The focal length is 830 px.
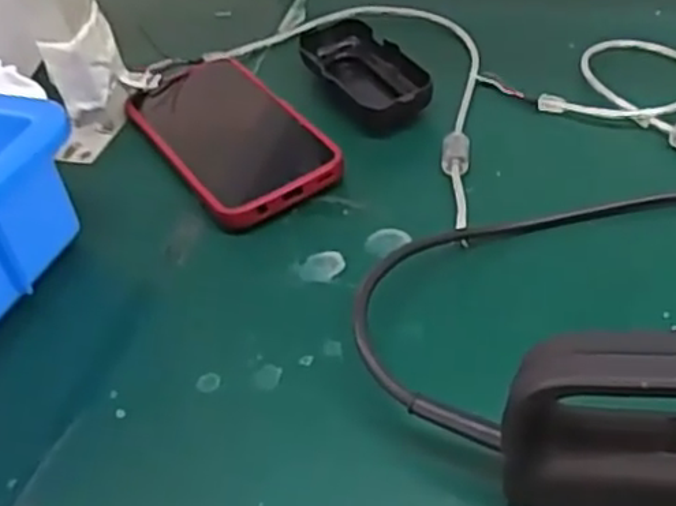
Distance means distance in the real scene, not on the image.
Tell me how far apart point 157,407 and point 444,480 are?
5.60 inches

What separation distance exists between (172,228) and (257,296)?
3.25 inches

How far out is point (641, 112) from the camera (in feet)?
1.595

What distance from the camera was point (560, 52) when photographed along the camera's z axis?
0.556 m

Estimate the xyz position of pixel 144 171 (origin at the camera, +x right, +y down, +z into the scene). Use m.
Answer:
(-0.121, -0.052, 0.540)

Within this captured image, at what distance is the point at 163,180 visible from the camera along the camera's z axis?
1.735 ft

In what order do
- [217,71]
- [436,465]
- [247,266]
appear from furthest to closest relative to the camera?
[217,71] > [247,266] > [436,465]

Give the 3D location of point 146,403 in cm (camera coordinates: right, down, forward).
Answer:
(-9.0, 7.1, 41.0)

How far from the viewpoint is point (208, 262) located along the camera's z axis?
1.553ft

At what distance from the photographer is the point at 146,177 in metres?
0.534

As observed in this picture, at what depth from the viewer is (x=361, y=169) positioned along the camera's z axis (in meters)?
0.511

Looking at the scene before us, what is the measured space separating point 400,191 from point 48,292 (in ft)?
0.656

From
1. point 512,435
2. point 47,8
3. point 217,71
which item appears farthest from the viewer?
point 217,71

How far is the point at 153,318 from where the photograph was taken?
1.473 ft

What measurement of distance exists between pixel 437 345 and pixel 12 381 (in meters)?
0.209

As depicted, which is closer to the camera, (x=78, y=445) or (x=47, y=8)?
(x=78, y=445)

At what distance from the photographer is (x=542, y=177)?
0.482 meters

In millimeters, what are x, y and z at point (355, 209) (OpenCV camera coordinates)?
(11, -25, 483)

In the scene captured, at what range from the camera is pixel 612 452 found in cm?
29.6

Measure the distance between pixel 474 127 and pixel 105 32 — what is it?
0.790 feet

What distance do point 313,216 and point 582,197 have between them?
15.6 cm

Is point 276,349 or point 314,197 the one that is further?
point 314,197

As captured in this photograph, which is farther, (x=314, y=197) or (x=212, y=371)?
(x=314, y=197)
